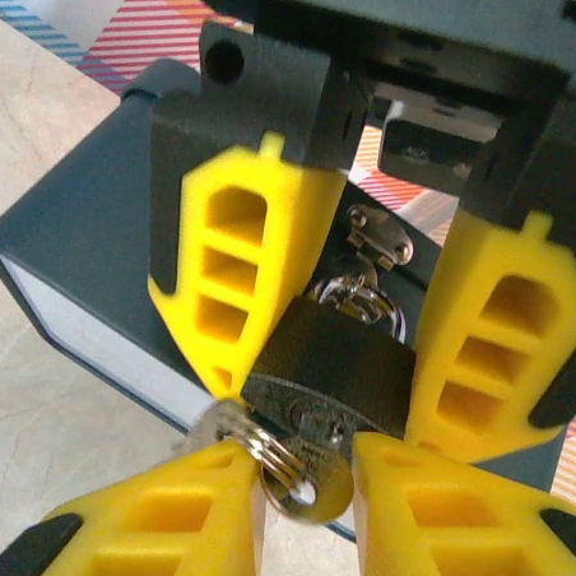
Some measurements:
Query: How would you describe where the small dark padlock at (339, 360) is, relative to the fingers, on all three gripper axes (centimetres)?
Result: Right by 0.6 centimetres, up by 1.5 centimetres, forward by 1.1 centimetres.
Query: how to center the jaws on the key at (319, 484)? left or right, up or down, how much
Measure in centimetres.
Result: Right by 0.2 centimetres, down by 0.3 centimetres.
Query: How would the gripper need to translate, in its own coordinates, for its tips to touch the dark blue picture box at (65, 264) (centimetres)?
Result: Left by 5.9 centimetres, up by 2.1 centimetres, forward by 4.1 centimetres.
